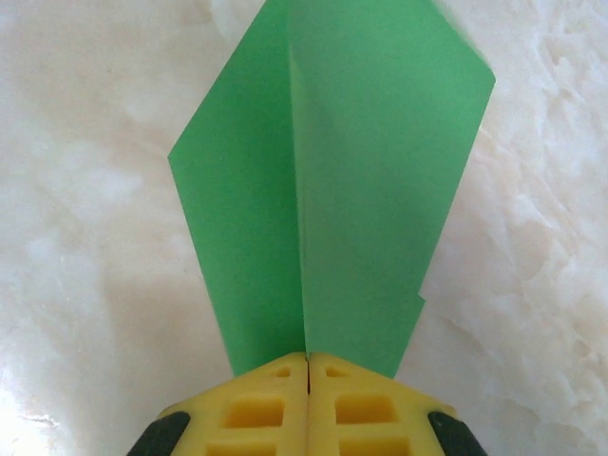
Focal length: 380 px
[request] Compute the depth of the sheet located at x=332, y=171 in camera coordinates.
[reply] approx. 13.2 cm
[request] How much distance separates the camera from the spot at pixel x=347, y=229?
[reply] approx. 13.0 cm
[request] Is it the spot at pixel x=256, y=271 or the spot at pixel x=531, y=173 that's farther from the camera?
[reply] the spot at pixel x=531, y=173
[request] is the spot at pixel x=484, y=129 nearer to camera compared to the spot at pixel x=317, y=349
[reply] no
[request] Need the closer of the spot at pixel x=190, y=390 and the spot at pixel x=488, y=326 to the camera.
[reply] the spot at pixel x=190, y=390
